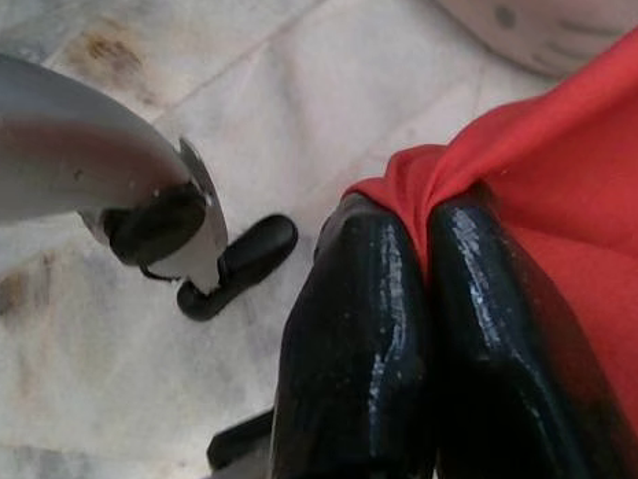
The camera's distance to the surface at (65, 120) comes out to 30.9 cm.
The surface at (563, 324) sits 6.1 cm from the camera.
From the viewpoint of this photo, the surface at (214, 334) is 75.5 cm away.
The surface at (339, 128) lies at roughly 75.7 cm from the camera.
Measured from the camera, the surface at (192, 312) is 74.5 cm away.
